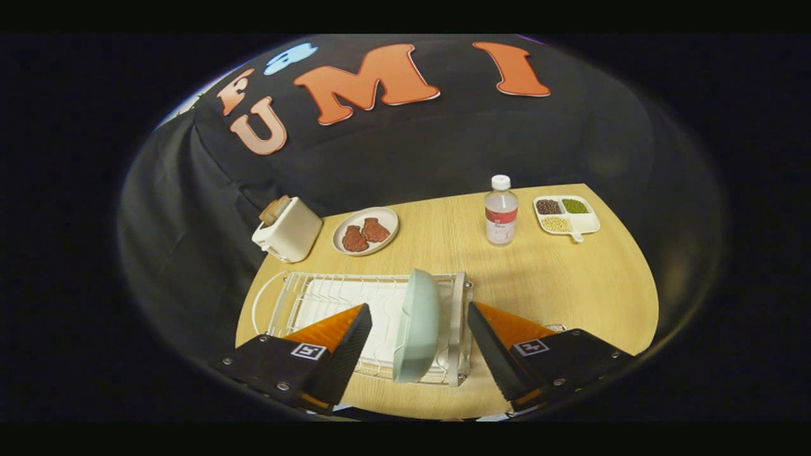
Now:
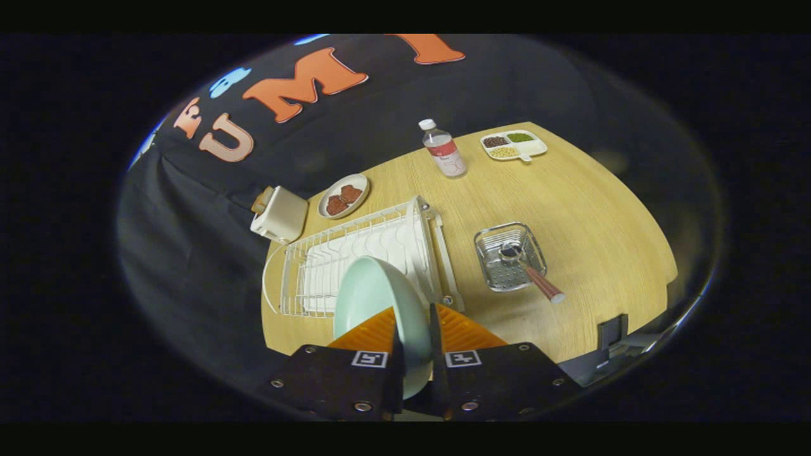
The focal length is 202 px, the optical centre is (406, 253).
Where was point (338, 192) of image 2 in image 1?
[360, 224]
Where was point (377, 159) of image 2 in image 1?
[414, 195]
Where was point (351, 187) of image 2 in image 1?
[376, 223]
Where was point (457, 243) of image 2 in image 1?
hidden
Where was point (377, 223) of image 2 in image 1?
[397, 279]
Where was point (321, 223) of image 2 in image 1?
[332, 254]
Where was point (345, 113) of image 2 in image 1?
[393, 133]
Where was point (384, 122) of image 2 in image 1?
[432, 158]
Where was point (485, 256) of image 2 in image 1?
hidden
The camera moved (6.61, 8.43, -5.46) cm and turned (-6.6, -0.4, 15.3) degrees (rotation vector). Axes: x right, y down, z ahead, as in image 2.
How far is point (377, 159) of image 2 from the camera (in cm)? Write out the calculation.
Same point in image 1: (414, 195)
Lens distortion: too large to triangulate
Depth ≈ 66.7 cm
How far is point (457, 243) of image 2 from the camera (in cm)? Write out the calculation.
Same point in image 1: hidden, so can't triangulate
Depth ≈ 38.8 cm
